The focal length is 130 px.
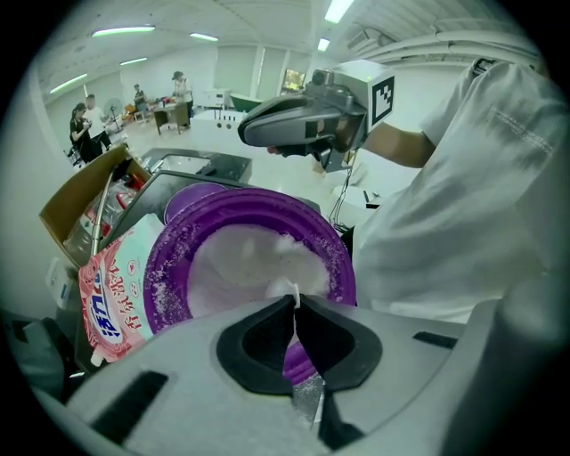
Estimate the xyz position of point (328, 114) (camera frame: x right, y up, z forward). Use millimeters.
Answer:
(40, 121, 115)

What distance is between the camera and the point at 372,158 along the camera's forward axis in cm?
191.0

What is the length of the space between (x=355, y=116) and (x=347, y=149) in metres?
0.047

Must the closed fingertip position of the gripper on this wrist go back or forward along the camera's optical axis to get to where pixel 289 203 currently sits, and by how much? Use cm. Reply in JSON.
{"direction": "forward", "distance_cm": 3.7}

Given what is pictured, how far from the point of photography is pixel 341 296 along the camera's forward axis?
0.116 m

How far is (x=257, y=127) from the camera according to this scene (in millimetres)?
112

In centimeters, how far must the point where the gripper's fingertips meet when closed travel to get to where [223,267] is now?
8.9

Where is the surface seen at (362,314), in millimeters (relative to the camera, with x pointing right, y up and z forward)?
(41, -49, 63)

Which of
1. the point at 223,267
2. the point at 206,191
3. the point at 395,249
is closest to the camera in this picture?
the point at 223,267

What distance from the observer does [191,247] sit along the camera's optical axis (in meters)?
0.125

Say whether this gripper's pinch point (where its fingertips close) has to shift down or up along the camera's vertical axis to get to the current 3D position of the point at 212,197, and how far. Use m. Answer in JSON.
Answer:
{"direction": "up", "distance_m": 0.084}

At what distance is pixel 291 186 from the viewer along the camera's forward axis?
7.306 ft

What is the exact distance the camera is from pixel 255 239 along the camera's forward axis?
0.159 m

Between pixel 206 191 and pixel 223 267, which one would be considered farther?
pixel 206 191

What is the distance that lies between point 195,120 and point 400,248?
3.441 meters

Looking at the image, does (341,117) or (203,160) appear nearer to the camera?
(341,117)

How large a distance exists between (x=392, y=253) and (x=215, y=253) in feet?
1.022

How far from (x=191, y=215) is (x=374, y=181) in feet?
8.942

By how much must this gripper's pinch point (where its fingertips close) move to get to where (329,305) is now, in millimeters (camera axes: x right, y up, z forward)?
(18, 1, -28)

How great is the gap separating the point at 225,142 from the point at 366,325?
10.190ft

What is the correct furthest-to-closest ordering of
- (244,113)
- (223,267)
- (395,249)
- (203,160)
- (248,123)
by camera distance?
(244,113), (203,160), (395,249), (223,267), (248,123)

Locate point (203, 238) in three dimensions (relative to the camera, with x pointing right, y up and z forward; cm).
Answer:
(-9.8, -1.1, 13.6)

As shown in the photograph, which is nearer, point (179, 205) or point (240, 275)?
point (240, 275)

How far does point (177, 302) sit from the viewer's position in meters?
0.094

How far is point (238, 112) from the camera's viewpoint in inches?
75.09

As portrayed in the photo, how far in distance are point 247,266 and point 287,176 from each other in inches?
94.40

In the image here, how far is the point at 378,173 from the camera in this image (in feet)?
6.668
